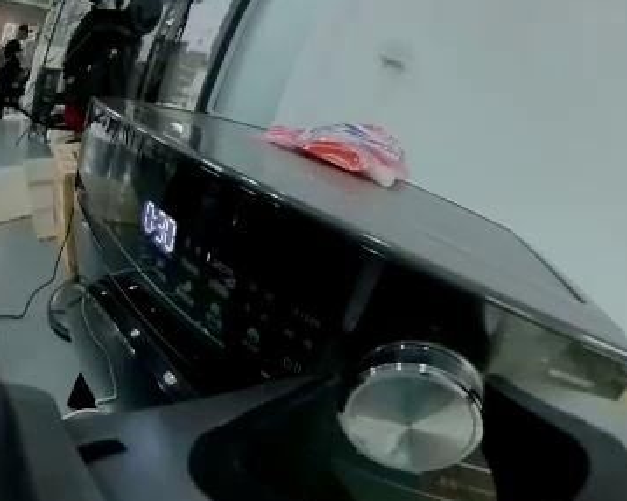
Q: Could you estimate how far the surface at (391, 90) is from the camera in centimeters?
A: The surface at (391, 90) lies at roughly 77.2 cm from the camera.
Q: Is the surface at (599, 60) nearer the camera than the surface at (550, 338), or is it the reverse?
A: Weighing the surface at (599, 60) against the surface at (550, 338) for camera distance, the nearer is the surface at (550, 338).
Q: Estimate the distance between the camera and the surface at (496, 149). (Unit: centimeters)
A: The photo places the surface at (496, 149) at a depth of 63.0 cm.
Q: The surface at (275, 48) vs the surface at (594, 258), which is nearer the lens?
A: Weighing the surface at (275, 48) against the surface at (594, 258) for camera distance, the nearer is the surface at (594, 258).
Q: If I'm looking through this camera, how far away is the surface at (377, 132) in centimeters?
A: The z-distance from the camera to the surface at (377, 132) is 42.9 cm.
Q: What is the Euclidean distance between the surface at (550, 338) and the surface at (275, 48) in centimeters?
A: distance from the surface at (550, 338) to the surface at (275, 48) is roughly 178.3 cm
